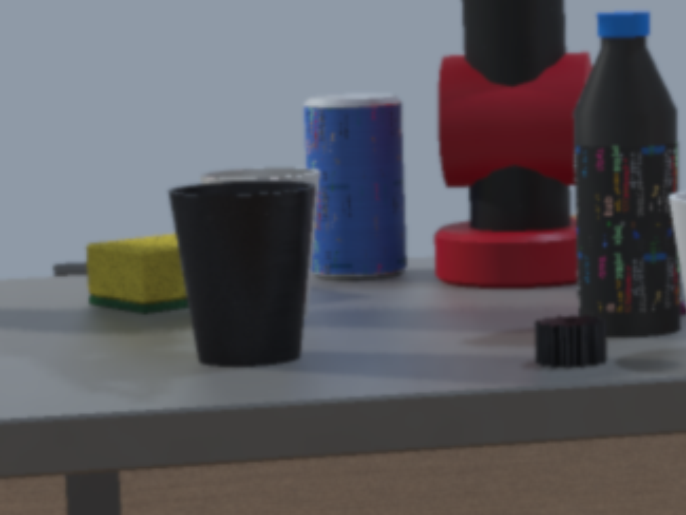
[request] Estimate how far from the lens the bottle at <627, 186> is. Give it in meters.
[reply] 1.42 m
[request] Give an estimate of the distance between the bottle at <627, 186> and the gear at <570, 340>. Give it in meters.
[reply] 0.12 m
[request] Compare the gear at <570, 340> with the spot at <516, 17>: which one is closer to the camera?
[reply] The gear at <570, 340>
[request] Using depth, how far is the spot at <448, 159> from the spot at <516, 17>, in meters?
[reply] 0.10 m
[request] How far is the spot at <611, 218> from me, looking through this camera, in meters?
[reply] 1.42 m
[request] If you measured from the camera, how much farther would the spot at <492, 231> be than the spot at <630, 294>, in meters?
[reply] 0.24 m
